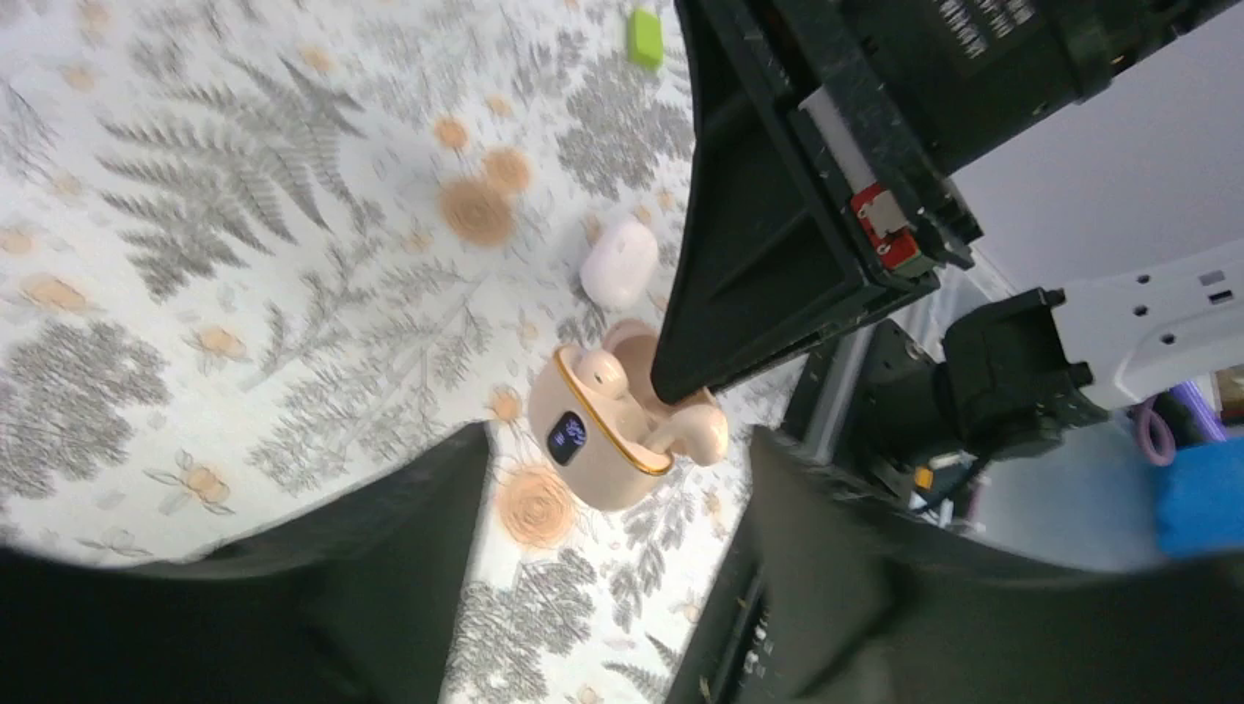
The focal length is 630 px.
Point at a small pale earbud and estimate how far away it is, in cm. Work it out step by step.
Location: (697, 426)
Endpoints: (663, 422), (728, 441)
Size in the image = sqrt((728 - 663)^2 + (441 - 422)^2) = 68 px
True size: about 2.0 cm
Distance from the camera = focal length * true size / size in the image = 630 * 2.0 / 68 = 18.5 cm
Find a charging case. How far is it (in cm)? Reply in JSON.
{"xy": [588, 429], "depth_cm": 18.9}
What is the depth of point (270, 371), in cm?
27.9
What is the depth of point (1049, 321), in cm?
35.0
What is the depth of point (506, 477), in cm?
31.6
